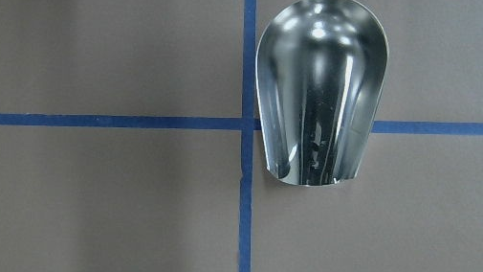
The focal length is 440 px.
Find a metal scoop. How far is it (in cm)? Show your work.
Position in the image: (321, 50)
Opposite edges: (265, 30), (387, 54)
Apparent span = sqrt((387 - 265)^2 + (54 - 30)^2) = 124 px
True span ≈ 9.1 cm
Distance = focal length * true span / apparent span = 440 * 9.1 / 124 = 32.3 cm
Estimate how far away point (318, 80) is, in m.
0.333
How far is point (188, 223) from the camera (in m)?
0.370
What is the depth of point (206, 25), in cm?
37.6
